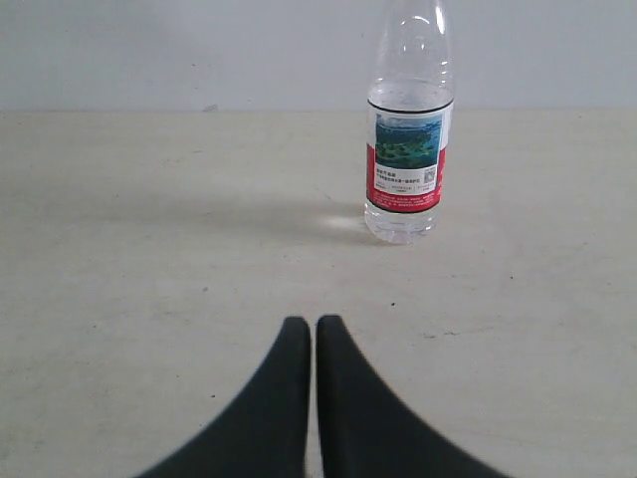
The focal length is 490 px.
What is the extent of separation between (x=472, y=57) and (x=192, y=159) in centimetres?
35.7

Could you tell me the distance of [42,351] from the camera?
347 mm

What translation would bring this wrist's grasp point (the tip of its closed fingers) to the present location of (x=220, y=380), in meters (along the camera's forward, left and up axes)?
(0.199, 0.062, -0.073)

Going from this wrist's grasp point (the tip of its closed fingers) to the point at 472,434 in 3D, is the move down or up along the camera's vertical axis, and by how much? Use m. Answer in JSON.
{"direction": "down", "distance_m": 0.091}

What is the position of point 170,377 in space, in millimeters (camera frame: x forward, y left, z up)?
(322, 95, -104)

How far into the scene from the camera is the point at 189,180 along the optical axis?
0.530m

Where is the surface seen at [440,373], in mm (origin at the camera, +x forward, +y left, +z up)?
(315, -79, -99)

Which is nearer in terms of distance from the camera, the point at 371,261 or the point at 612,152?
the point at 371,261

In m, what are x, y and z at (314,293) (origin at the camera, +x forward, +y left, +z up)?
(0.379, 0.002, -0.058)

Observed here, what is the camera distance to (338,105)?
0.655 m

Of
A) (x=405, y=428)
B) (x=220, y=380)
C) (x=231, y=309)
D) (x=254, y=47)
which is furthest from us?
(x=254, y=47)

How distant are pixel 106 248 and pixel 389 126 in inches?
10.64

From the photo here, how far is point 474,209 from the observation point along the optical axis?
1.512ft

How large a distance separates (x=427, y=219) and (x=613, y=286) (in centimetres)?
14.4

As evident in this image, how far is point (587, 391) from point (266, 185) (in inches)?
13.22

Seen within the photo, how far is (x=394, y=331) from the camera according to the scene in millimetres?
345

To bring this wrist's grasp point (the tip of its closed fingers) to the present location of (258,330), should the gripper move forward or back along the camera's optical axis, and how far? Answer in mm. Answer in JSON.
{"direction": "forward", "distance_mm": 232}

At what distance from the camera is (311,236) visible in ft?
1.441

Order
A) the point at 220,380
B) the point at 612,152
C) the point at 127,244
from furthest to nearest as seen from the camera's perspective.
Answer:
1. the point at 612,152
2. the point at 127,244
3. the point at 220,380

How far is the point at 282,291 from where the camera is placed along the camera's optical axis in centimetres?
38.3

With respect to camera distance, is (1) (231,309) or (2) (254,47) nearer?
(1) (231,309)

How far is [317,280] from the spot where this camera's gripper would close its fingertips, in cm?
27.2

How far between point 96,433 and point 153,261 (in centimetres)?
15.7

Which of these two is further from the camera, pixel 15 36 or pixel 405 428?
pixel 15 36

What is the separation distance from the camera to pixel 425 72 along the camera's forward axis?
13.64 inches

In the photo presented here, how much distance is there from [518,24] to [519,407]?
17.71 inches

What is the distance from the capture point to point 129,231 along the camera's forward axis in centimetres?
45.8
